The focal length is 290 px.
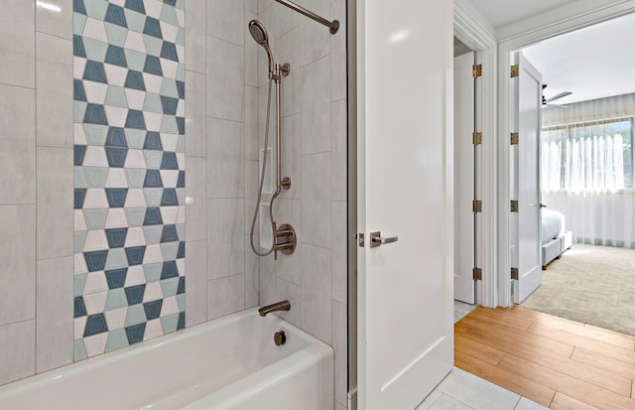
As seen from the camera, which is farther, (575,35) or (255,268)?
(575,35)

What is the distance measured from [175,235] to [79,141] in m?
0.57

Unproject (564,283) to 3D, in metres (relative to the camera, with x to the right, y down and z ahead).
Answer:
(2.86, 0.91, 3.42)

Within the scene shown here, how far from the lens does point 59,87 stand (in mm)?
1183

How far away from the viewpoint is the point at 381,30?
4.02 feet

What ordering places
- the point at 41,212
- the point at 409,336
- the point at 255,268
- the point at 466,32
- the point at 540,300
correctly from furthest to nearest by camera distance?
the point at 540,300 → the point at 466,32 → the point at 255,268 → the point at 409,336 → the point at 41,212

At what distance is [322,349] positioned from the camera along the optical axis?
4.41 ft

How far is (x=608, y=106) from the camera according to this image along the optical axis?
17.7ft

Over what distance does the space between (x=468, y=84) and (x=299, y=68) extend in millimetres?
1977

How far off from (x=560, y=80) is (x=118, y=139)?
5.81m

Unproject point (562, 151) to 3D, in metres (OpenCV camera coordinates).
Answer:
(4.92, -1.08, 5.93)

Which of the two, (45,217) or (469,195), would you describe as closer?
(45,217)

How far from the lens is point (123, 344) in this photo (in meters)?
1.35

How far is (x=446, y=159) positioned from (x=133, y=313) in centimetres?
183

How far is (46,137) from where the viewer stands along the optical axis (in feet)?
3.81

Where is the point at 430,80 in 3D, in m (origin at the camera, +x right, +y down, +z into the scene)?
(0.60, -0.66, 1.56)

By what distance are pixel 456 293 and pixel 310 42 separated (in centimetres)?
266

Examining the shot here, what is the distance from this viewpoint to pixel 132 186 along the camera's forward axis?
1.36 meters

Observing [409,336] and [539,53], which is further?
[539,53]

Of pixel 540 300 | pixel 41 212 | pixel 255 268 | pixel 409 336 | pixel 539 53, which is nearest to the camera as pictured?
pixel 41 212

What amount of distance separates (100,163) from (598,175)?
295 inches

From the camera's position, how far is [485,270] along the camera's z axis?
2727mm

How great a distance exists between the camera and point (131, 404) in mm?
1299
